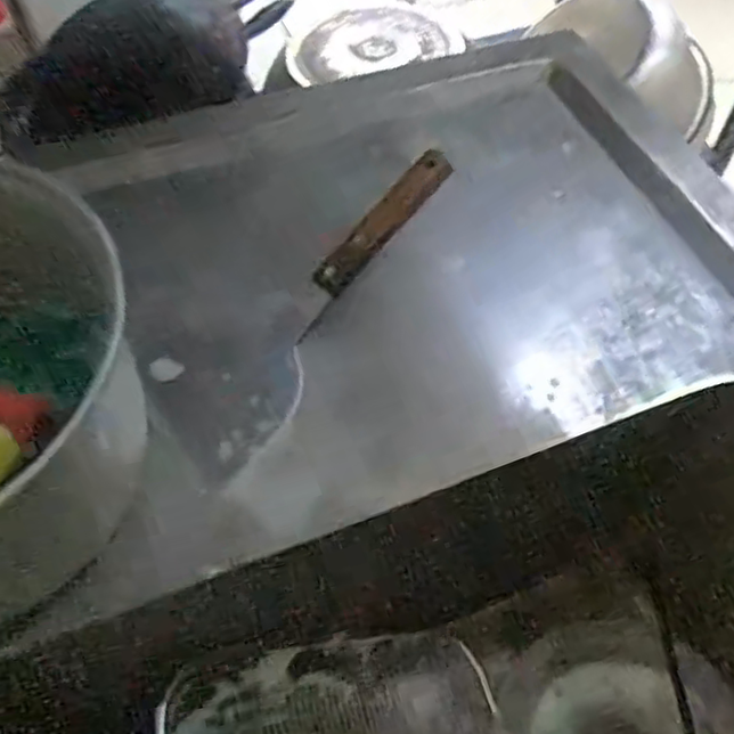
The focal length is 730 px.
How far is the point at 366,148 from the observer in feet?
1.924

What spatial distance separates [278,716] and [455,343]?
1.023ft

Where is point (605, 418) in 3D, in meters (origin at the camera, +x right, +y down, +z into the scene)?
(0.147, 0.032, 0.448)

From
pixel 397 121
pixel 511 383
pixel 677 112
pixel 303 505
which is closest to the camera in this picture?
pixel 303 505

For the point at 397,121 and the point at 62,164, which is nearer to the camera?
the point at 62,164

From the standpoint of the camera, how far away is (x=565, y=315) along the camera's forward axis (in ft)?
1.625

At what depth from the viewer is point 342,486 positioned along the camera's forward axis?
16.71 inches

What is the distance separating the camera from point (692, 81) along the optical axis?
38.43 inches

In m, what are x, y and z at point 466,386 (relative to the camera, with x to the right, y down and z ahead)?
(0.063, 0.013, 0.462)

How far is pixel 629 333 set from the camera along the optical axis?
19.11 inches

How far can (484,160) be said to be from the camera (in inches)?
23.13

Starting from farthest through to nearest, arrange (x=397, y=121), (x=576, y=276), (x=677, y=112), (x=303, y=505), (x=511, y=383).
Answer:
(x=677, y=112)
(x=397, y=121)
(x=576, y=276)
(x=511, y=383)
(x=303, y=505)

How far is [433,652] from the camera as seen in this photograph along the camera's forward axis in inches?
24.06

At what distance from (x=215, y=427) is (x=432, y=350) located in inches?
5.71

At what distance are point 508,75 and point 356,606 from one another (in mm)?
469

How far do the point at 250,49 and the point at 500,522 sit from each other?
2.396 feet

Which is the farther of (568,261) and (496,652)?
(496,652)

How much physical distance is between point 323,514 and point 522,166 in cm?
33.1

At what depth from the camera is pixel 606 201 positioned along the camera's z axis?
56.1cm

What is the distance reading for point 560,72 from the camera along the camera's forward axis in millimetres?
635

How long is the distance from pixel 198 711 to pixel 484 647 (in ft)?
0.802

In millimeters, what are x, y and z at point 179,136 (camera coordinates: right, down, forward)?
(-138, -170, 538)

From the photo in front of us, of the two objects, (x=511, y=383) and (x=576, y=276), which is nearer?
(x=511, y=383)
